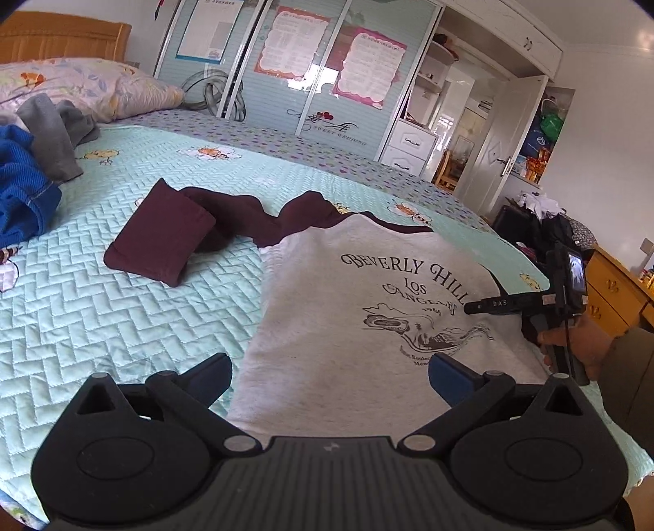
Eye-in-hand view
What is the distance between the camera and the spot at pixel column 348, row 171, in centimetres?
~107.6 cm.

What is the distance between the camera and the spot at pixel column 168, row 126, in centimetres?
~91.1 cm.

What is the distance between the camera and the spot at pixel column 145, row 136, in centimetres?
~69.3 cm.

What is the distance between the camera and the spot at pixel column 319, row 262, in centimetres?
~37.3 cm.

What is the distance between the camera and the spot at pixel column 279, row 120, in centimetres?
~219.6 cm.

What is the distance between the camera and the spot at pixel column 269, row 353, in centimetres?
~25.0 cm.

